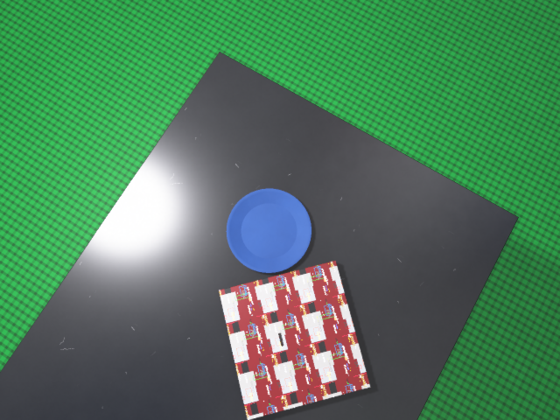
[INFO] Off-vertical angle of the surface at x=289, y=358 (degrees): 90°
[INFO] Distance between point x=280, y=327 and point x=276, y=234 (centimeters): 14.9 cm
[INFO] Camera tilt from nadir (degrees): 11°
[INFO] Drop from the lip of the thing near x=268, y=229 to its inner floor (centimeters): 0.8 cm
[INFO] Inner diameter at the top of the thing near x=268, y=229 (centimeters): 13.3 cm
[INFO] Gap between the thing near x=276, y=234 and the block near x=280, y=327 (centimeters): 0.6 cm
